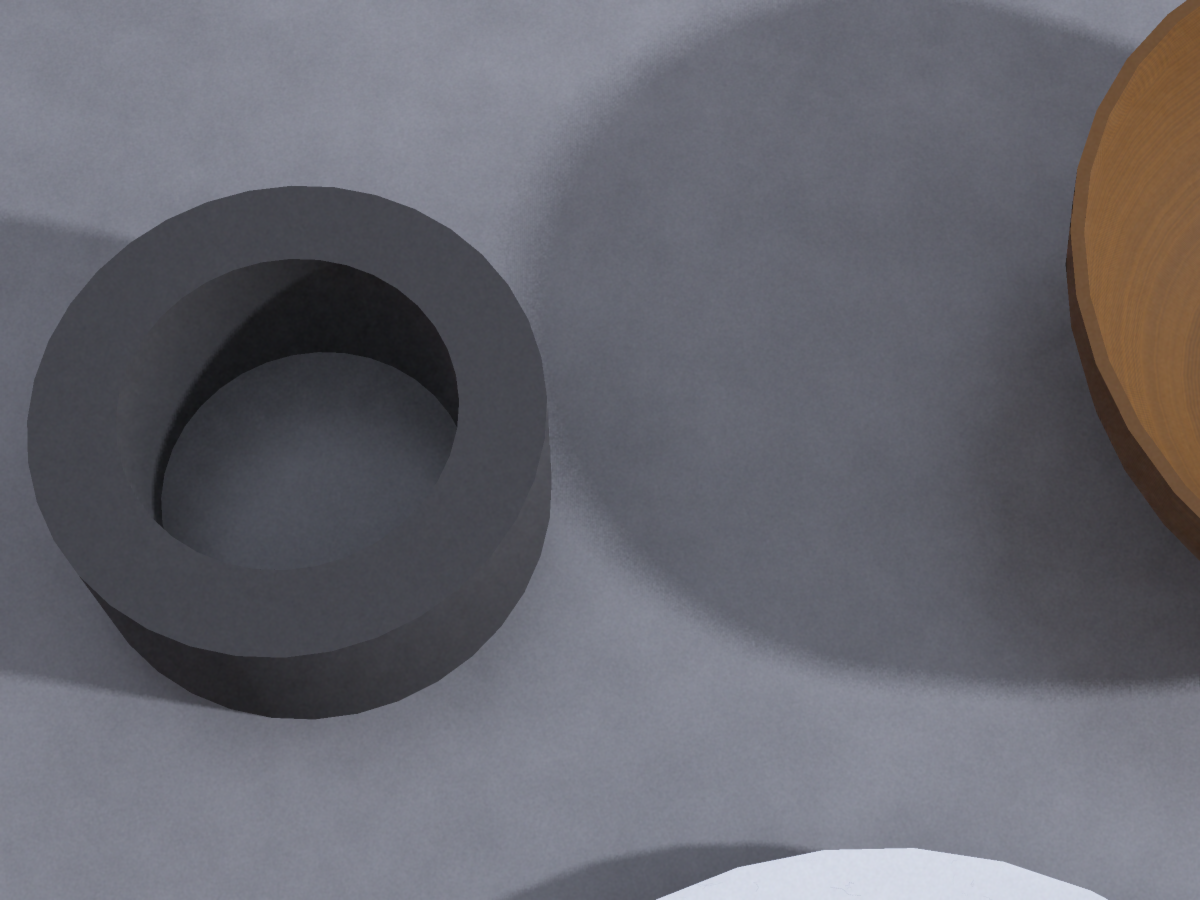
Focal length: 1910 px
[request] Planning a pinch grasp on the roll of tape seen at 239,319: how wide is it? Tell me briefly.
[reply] About 11.4 centimeters.
